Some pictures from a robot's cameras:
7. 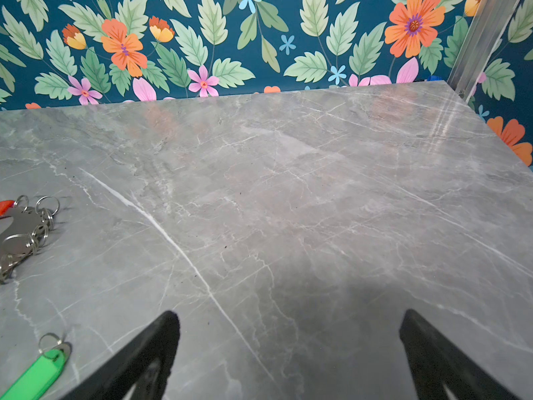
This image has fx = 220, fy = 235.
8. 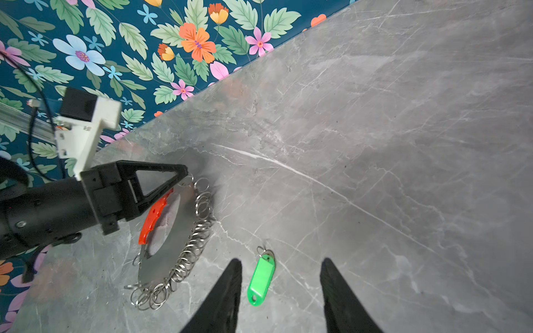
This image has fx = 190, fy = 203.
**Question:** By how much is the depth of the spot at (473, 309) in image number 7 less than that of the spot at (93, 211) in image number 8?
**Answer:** 3.9 centimeters

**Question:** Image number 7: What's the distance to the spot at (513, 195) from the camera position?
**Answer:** approx. 19.9 centimeters

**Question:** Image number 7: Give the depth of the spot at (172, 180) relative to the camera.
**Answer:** approx. 28.5 centimeters

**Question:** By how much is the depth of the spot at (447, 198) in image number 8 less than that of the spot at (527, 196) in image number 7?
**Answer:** 3.3 centimeters

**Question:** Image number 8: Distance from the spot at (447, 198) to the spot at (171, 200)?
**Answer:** approx. 39.0 centimeters

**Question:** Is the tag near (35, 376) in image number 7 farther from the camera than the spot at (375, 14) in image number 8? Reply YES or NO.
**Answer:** NO

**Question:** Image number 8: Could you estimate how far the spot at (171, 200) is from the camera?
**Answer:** approx. 34.2 centimeters

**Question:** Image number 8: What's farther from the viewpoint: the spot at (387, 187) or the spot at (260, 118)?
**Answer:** the spot at (260, 118)

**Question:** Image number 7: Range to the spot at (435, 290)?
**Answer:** approx. 16.1 centimeters

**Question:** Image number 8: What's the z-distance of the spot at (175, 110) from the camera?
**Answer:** approx. 49.5 centimeters

